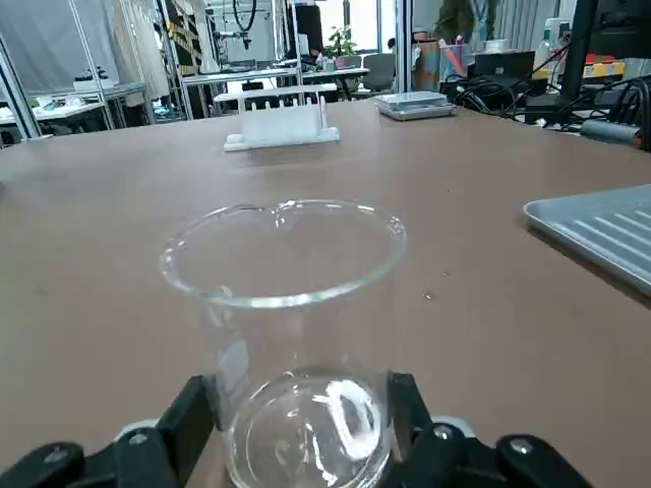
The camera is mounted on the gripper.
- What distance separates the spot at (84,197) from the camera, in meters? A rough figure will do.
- 0.56 m
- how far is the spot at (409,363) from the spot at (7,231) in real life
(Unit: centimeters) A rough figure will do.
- 49 cm
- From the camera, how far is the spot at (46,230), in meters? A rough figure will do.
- 0.44 m
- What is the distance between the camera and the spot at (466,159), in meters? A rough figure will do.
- 0.56 m
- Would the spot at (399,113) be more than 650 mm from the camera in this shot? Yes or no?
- yes
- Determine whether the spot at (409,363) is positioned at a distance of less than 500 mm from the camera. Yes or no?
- yes
